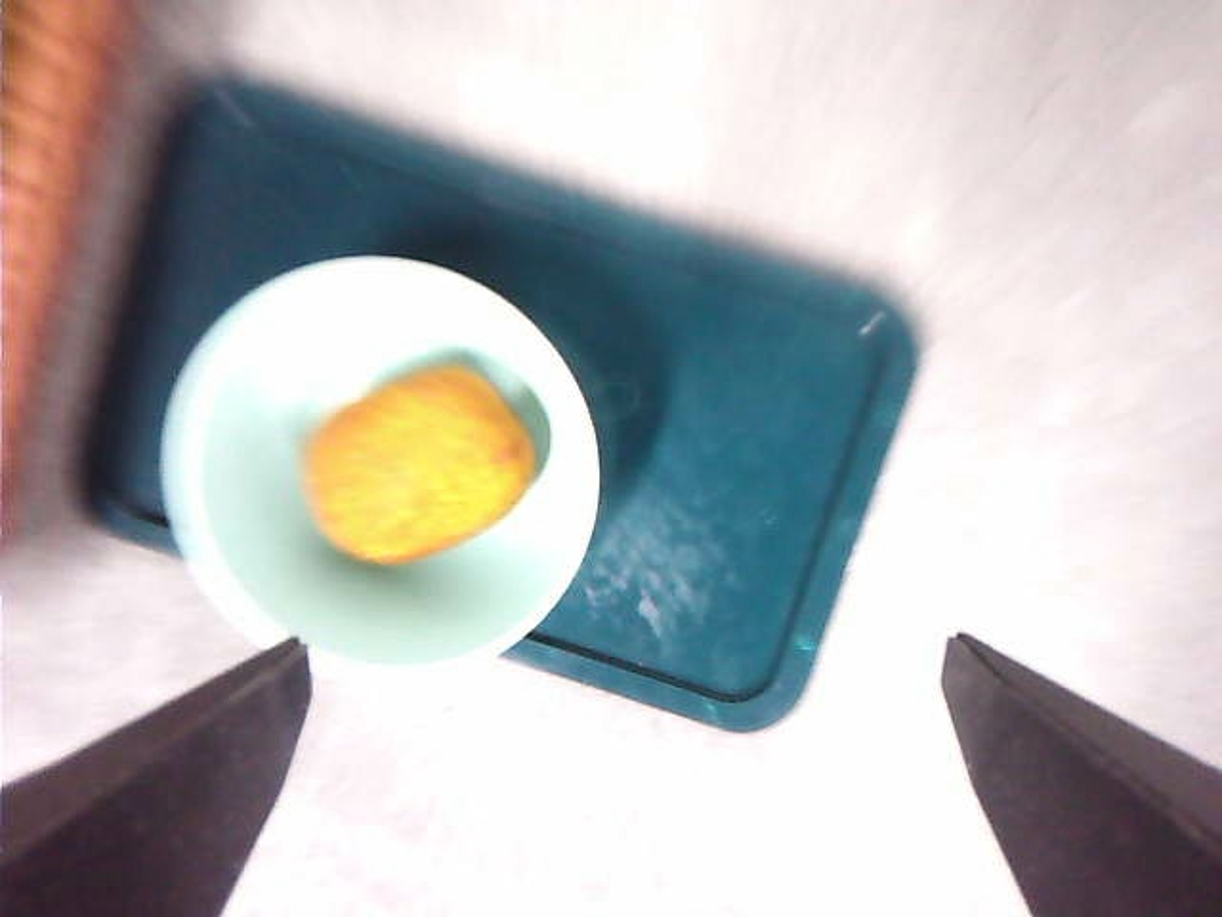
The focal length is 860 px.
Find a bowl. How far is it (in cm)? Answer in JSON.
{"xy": [340, 325], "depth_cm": 25.7}
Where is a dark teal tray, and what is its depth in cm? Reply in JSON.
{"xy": [745, 377], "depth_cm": 29.3}
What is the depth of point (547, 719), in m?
0.311
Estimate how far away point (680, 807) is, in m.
0.314
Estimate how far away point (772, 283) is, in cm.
28.8
